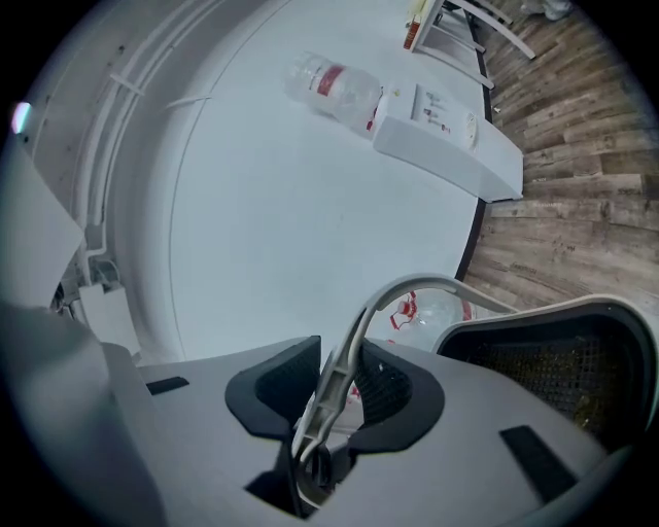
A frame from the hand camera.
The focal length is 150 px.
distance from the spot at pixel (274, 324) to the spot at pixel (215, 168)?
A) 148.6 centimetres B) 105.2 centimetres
B
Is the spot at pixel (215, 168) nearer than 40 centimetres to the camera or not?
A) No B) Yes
A
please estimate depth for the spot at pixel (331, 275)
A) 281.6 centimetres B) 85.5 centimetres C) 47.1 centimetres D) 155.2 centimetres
B
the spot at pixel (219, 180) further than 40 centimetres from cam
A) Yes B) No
A
